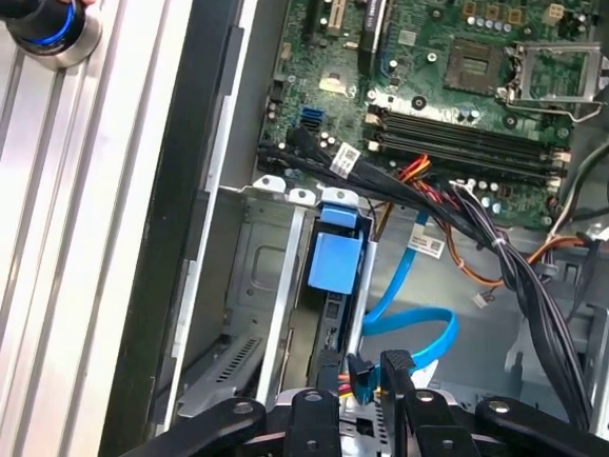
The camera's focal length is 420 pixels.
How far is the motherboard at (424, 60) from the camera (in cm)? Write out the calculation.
True span ≈ 24.6 cm
Endpoints: (284, 29), (594, 98)
Apparent span = √((594 - 284)² + (98 - 29)²) = 318 px
Depth = focal length · true span / apparent span = 420 · 24.6 / 318 = 32.5 cm
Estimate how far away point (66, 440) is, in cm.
36.4
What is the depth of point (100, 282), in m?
0.364
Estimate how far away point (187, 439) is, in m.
0.092
